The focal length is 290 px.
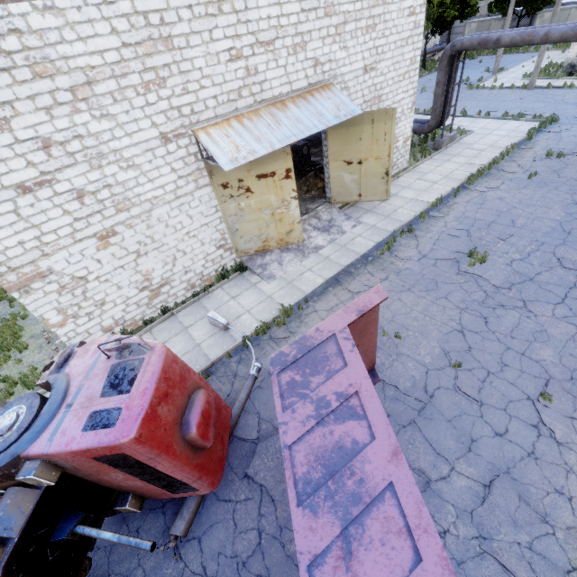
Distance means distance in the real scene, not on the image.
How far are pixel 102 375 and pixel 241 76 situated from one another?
9.28 metres

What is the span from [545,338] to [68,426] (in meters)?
10.8

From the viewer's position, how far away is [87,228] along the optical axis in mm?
8227

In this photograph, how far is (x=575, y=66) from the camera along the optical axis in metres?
24.7

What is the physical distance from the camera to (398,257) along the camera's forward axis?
1102cm

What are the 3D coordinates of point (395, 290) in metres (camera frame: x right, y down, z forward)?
(3.65, 0.08, 9.86)

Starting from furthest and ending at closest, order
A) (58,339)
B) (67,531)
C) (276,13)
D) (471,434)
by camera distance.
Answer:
1. (58,339)
2. (276,13)
3. (471,434)
4. (67,531)

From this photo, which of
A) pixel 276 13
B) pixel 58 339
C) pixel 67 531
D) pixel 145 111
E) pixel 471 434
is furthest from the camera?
pixel 58 339

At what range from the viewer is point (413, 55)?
13.4 meters

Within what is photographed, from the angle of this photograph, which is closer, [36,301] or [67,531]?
[67,531]

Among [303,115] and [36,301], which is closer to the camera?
[36,301]

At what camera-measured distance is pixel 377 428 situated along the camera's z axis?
12.4ft

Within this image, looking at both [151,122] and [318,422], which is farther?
[151,122]

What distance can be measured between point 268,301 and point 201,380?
4.74 metres

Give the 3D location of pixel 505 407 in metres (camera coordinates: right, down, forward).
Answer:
(4.98, 2.72, 6.62)

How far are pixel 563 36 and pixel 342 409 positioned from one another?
708 inches

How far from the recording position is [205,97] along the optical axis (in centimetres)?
868

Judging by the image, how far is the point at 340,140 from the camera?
40.1 ft

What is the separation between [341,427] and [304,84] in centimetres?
1147

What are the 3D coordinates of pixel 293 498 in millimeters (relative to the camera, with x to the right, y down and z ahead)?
(58, 2446, 3367)

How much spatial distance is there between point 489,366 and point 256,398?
609 centimetres

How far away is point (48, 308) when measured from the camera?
335 inches

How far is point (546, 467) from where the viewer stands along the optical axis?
5.70 m
